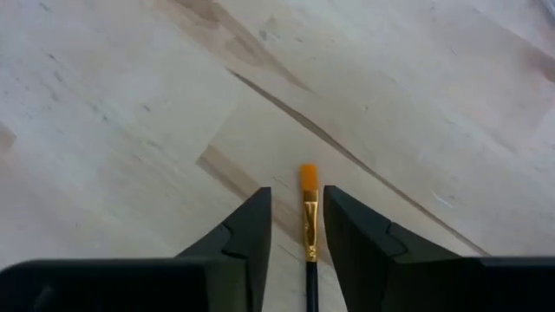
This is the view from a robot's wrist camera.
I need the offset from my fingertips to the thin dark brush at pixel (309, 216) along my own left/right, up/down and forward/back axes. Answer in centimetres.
0.4 cm right; 1.5 cm down; 1.4 cm forward
